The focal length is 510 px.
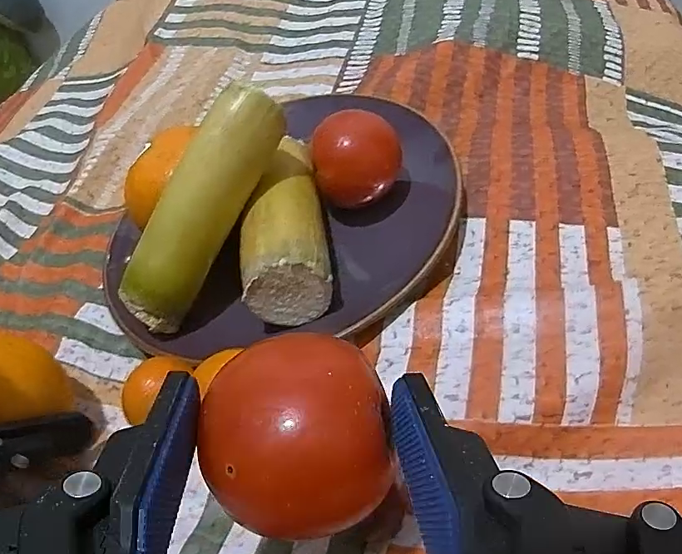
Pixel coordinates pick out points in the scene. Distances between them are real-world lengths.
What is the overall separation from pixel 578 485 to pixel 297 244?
14.2cm

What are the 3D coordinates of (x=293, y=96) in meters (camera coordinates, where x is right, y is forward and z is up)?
(-0.033, 0.359, 0.131)

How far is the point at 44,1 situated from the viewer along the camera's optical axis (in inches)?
49.63

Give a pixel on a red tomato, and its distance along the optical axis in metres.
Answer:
(294, 437), 0.102 metres

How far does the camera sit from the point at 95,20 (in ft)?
1.64

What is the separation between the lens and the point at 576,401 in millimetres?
163

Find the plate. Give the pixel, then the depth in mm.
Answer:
(413, 210), 237 mm

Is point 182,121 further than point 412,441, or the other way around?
point 182,121

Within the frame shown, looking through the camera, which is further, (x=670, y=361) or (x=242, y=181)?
(x=242, y=181)

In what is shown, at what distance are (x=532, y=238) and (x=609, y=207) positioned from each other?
4.7 centimetres

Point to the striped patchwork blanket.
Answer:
(596, 228)

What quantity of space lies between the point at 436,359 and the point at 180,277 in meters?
0.11

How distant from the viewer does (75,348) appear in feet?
0.77

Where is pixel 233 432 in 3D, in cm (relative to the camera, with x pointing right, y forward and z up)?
(-2.3, 10.5, -3.3)

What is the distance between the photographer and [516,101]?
0.33m

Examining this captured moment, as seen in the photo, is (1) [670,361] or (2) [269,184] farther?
(2) [269,184]

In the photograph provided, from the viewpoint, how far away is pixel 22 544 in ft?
0.19

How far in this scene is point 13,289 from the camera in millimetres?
283

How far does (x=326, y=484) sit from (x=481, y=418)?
82 millimetres

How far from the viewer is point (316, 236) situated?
0.22 m
